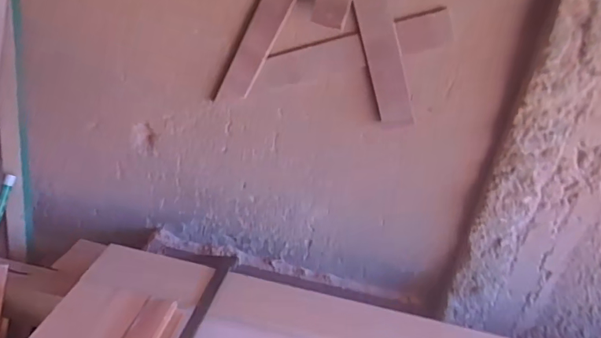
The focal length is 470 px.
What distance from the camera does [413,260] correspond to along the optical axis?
107.6 cm

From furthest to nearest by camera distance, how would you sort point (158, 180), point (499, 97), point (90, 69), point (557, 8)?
point (158, 180)
point (90, 69)
point (499, 97)
point (557, 8)

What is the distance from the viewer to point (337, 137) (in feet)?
3.24

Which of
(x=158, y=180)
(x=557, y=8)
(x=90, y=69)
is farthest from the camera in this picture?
(x=158, y=180)

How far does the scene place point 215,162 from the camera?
1076 millimetres

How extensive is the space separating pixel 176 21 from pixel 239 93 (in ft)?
0.63

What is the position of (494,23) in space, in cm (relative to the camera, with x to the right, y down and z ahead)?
(34.1, -25.7, 82.2)

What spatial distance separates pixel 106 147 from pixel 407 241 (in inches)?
29.28

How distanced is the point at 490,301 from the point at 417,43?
0.60 metres

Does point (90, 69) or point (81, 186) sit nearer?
point (90, 69)

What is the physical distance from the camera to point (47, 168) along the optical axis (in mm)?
1171

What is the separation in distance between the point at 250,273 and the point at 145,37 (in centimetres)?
61.1

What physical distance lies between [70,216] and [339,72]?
0.82m

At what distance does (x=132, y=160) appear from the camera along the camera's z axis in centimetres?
111.8

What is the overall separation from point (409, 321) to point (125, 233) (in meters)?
0.74

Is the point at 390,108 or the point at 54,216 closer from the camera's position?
the point at 390,108

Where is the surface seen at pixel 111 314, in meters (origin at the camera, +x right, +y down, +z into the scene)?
(-0.359, 0.275, 0.881)

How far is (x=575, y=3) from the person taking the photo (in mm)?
744

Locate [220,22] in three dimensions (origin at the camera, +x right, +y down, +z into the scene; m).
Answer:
(-0.158, -0.291, 0.913)

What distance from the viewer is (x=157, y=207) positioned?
1.16 m

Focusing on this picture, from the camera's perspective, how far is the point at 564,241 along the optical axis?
3.198 ft

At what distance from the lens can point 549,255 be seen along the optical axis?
3.277 ft

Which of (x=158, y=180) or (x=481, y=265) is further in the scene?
(x=158, y=180)
